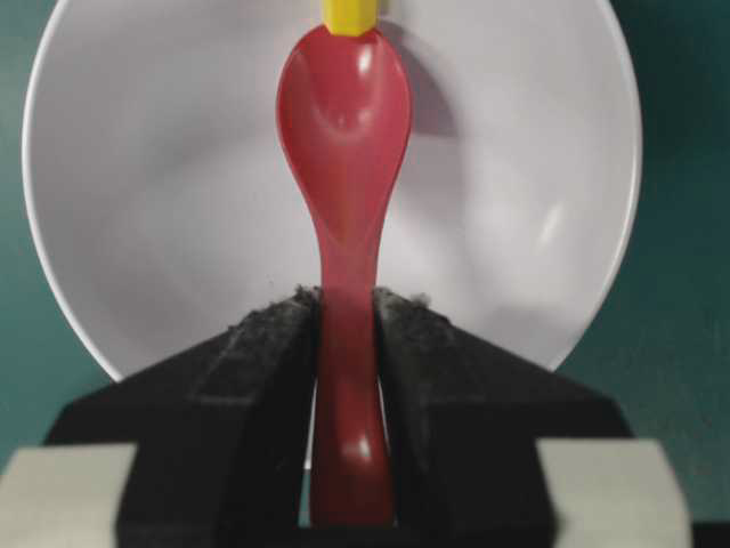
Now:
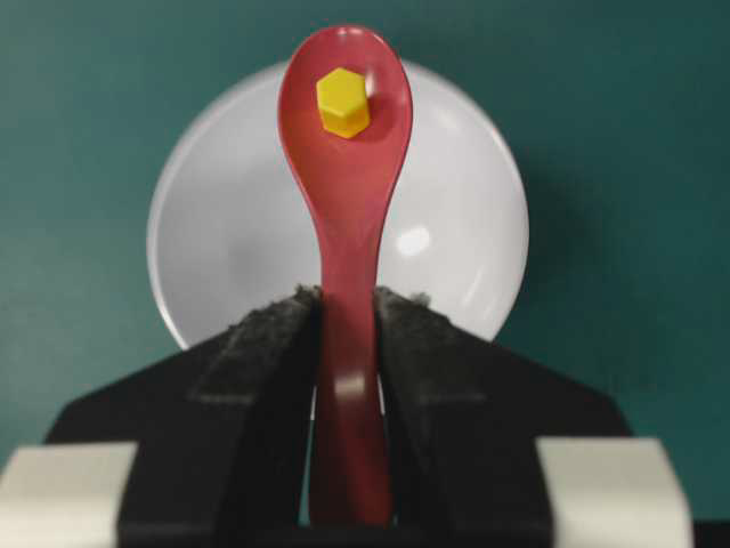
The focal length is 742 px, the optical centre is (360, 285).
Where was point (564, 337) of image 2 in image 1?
[653, 282]
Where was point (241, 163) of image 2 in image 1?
[164, 24]
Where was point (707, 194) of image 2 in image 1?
out of view
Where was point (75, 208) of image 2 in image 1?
out of view
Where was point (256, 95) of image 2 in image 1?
out of view
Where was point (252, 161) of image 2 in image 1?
[183, 18]
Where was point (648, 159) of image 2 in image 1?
out of view
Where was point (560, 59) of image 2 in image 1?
out of view
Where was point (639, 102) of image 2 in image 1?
out of view
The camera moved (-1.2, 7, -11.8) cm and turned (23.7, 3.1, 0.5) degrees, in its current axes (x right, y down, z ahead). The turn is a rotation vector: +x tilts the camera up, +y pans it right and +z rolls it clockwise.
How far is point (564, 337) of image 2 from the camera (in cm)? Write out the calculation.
Match in image 1: (653, 282)
Lens distortion: small
Corrected for the turn = (653, 282) rotated by (-23.7, -3.1, -0.5) degrees = (632, 601)
Parallax in y = 601 - 337 = 264 px
Pixels from centre = 601 - 285 = 316 px
Depth = (focal length × move down - pixels from centre × move ahead) / parallax = (742 × 7 - 316 × (-11.8)) / 264 = (5194 - (-3728.8)) / 264 = 8922.8 / 264 = 33.8 cm
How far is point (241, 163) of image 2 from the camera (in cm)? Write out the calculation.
Match in image 1: (164, 24)
Lens distortion: small
Corrected for the turn = (164, 24) rotated by (-23.7, -3.1, -0.5) degrees = (131, 341)
Parallax in y = 341 - 163 = 178 px
Pixels from centre = 341 - 285 = 56 px
Depth = (focal length × move down - pixels from centre × move ahead) / parallax = (742 × 7 - 56 × (-11.8)) / 178 = (5194 - (-660.8)) / 178 = 5854.8 / 178 = 32.9 cm
